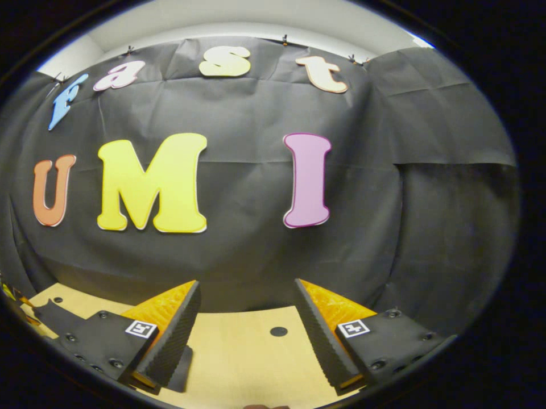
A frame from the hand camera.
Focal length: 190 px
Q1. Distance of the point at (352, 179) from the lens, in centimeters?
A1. It's 85.0 centimeters away.

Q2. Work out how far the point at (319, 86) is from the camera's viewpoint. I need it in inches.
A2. Estimated at 34.3 inches.

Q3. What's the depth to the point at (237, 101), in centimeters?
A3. About 74.1 centimeters from the camera.

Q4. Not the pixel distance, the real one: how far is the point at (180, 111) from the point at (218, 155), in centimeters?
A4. Roughly 32.2 centimeters.

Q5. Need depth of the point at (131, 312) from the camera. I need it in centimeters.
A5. About 6.6 centimeters from the camera.

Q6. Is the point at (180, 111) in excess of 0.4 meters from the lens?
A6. yep

